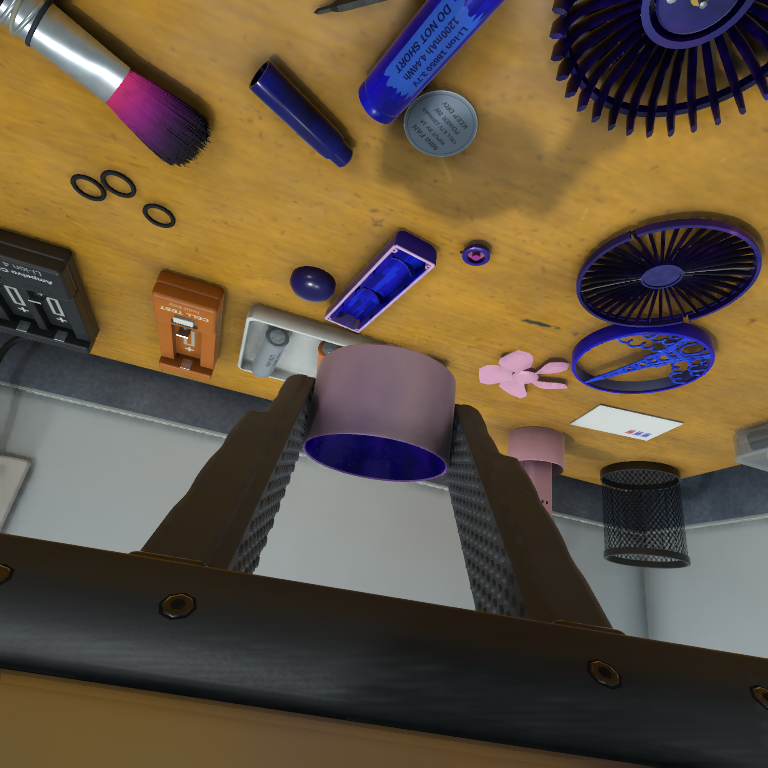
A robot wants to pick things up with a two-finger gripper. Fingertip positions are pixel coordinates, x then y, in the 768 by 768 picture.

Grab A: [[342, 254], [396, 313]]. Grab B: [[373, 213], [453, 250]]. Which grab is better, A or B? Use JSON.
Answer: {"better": "A", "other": "off_balance"}

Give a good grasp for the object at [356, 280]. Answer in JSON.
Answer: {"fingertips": [[340, 266], [409, 298]]}

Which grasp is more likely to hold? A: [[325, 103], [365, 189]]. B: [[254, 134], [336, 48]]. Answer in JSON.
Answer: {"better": "B", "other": "finger_hits_object"}

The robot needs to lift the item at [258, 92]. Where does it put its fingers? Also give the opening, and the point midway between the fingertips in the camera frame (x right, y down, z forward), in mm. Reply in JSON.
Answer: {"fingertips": [[285, 134], [333, 88]], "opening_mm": 34, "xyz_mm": [-33, -118, 219]}

